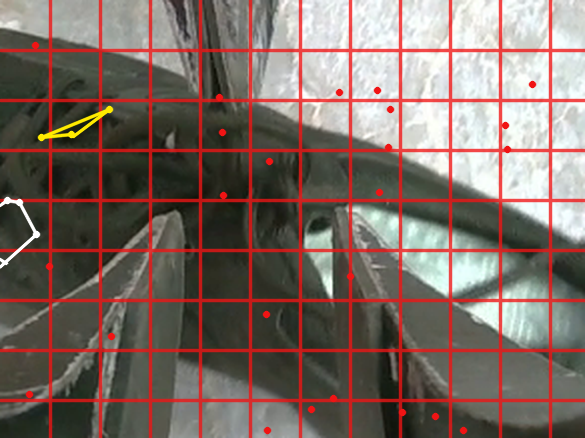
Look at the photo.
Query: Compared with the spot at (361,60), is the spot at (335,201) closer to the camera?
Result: yes
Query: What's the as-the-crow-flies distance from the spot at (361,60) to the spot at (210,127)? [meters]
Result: Close to 0.133 m.
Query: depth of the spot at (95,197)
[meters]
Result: 0.205 m, roughly.
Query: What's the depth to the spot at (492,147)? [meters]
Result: 0.317 m from the camera.
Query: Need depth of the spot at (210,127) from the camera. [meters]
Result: It's roughly 0.206 m from the lens.
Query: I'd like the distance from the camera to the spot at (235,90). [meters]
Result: About 0.162 m from the camera.
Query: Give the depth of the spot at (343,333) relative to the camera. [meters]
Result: Approximately 0.134 m.
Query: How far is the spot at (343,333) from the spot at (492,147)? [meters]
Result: approx 0.202 m
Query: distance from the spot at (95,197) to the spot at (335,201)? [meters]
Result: Around 0.063 m.
